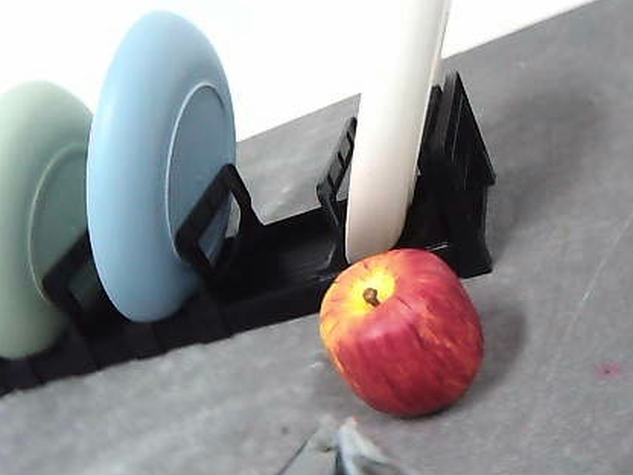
[request] How far is the apple laterally from where the fingertips are?
[reply] Right 2.5 centimetres.
[request] Determine whether the blue plate @ (163, 130) is within 10 centimetres of the end-effector fingertips.
[reply] No.
[request] What forward distance along the gripper's pointing direction separates the fingertips from the apple?
[reply] 14.6 centimetres.
